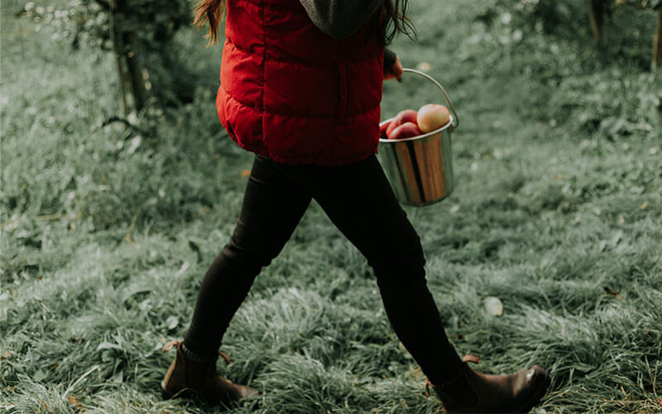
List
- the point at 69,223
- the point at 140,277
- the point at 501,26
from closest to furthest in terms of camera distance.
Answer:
the point at 140,277 → the point at 69,223 → the point at 501,26

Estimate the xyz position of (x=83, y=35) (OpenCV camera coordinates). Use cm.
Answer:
(-172, -119, 394)

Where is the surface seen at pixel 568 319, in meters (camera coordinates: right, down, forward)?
(0.90, 0.42, 2.14)

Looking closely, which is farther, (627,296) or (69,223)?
(69,223)

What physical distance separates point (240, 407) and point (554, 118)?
337 cm

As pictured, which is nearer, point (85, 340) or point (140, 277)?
point (85, 340)

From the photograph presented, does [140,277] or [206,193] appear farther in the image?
[206,193]

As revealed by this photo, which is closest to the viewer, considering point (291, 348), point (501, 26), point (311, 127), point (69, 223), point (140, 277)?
point (311, 127)

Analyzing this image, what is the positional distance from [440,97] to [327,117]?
376cm

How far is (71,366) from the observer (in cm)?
206

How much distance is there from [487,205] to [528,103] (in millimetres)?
1776

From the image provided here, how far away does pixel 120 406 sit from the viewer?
5.99 feet

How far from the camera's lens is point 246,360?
2.09 m

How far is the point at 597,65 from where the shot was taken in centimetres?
455

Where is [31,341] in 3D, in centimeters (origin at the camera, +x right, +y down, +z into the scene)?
(-111, 50, 211)

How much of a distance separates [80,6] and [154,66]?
63 cm

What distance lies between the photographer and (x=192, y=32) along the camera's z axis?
18.5 ft

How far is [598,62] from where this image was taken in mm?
4562

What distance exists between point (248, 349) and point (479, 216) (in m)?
1.54

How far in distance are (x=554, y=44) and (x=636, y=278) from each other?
3.48 metres

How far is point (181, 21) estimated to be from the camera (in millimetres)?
4082

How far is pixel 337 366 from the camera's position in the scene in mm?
2105

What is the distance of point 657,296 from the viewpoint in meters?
2.10
